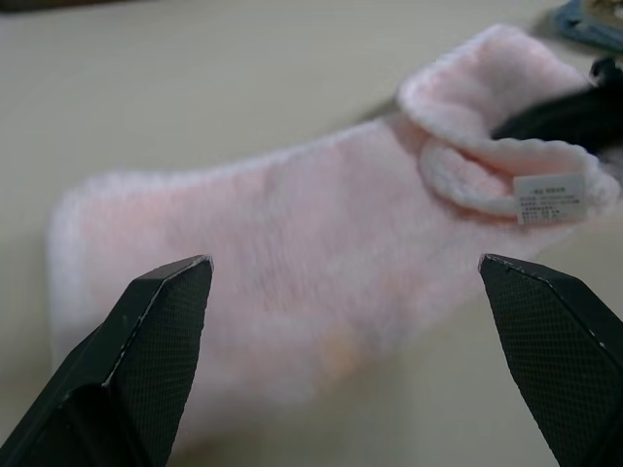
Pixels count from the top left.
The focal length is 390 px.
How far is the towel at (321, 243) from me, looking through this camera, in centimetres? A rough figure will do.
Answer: 17
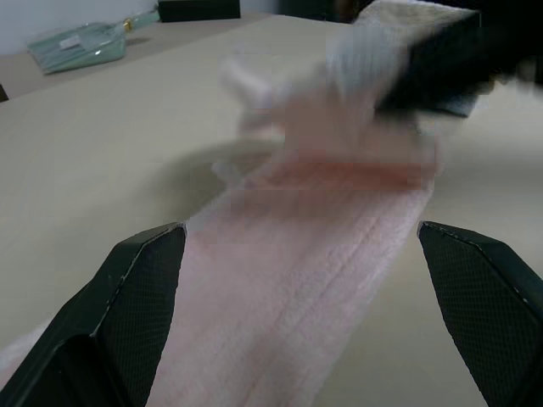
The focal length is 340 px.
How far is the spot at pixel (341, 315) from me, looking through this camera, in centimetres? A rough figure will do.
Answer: 16
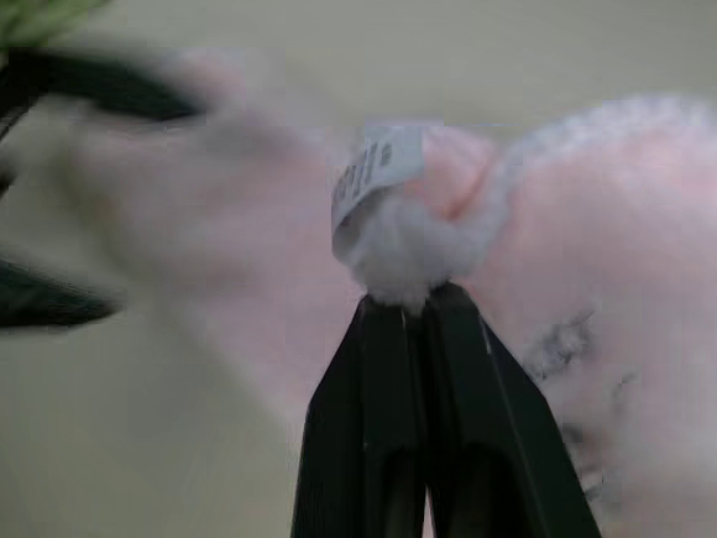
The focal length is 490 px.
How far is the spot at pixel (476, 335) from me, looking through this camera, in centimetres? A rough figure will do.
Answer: 7
